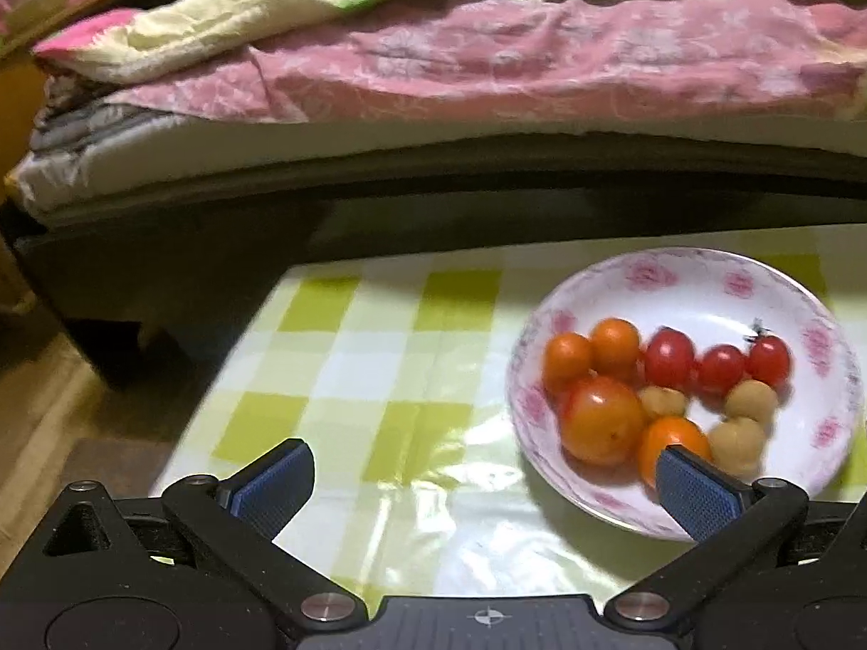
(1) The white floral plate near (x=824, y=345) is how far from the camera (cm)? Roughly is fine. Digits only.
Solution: 25
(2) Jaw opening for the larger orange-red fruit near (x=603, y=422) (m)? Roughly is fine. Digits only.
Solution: 0.04
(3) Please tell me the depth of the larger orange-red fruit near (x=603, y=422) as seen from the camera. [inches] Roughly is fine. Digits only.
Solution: 9
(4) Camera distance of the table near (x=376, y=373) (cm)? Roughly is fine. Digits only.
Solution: 34
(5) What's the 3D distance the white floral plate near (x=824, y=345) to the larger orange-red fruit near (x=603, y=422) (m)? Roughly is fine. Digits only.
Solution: 0.14
